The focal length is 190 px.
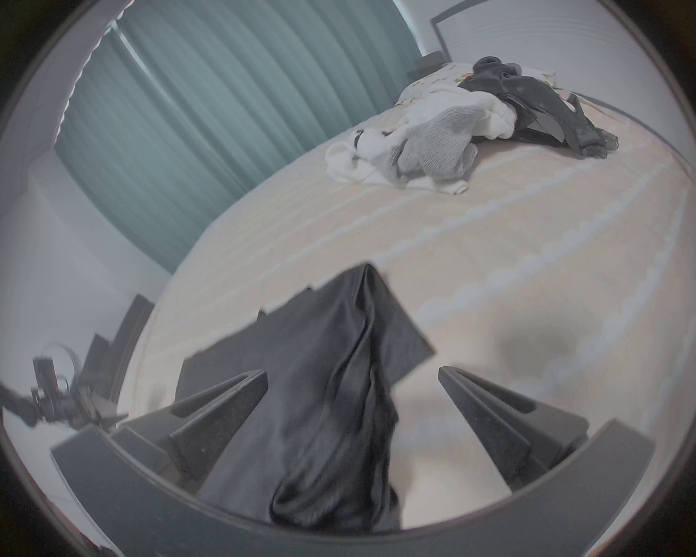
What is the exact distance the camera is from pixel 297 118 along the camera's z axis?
3.413ft

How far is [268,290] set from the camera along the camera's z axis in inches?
9.78

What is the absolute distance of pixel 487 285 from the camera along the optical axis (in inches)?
4.71

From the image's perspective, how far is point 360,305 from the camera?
0.479 ft

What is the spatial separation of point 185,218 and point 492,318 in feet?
7.219

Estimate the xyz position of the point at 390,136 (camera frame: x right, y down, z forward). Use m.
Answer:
(0.059, -0.198, 0.220)

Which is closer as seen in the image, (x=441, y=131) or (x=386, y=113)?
(x=441, y=131)

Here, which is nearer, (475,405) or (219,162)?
(475,405)

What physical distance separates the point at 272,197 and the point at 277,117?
97.0 centimetres

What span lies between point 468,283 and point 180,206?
213.5cm

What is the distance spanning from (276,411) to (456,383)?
12.9 centimetres

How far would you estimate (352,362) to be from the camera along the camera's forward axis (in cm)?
12.2

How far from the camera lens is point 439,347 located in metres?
0.113

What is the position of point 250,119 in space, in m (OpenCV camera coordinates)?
(-0.684, -1.122, 0.972)

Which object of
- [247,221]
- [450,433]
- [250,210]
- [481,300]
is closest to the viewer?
[450,433]

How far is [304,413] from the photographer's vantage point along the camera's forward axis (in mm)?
113

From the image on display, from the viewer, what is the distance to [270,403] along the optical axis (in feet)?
0.421

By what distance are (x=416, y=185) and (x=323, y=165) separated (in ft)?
1.350

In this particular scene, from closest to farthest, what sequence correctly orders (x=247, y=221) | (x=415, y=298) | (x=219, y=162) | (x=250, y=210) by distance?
(x=415, y=298) → (x=247, y=221) → (x=250, y=210) → (x=219, y=162)

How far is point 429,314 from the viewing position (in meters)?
0.130

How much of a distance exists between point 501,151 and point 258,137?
1.506 m

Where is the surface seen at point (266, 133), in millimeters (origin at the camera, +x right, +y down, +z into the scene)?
(-582, -1045, 1079)
